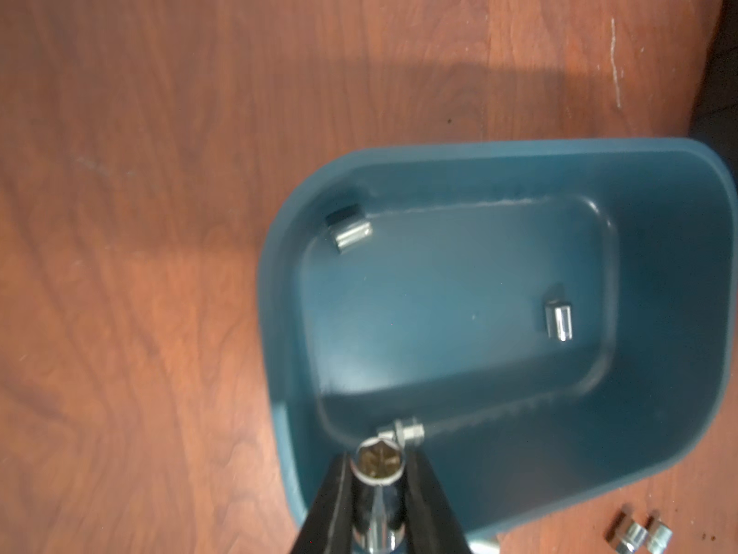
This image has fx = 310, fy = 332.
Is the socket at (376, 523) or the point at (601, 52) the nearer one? the socket at (376, 523)
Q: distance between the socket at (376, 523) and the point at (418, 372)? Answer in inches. about 4.9 inches
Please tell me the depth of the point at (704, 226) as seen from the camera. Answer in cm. about 16.3 centimetres
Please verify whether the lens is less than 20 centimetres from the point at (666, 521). no
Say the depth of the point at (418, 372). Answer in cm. about 19.4 centimetres
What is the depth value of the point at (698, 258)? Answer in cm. about 16.9 centimetres
